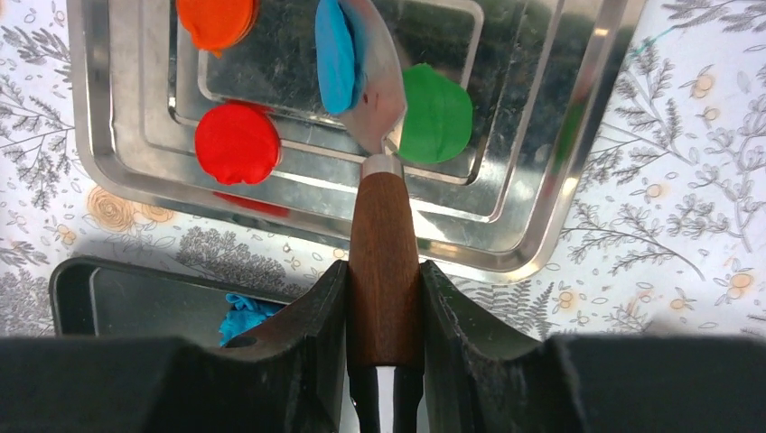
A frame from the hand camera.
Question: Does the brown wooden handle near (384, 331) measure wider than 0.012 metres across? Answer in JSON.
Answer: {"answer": true}

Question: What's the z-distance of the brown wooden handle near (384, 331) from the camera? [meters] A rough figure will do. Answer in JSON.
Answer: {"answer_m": 0.11}

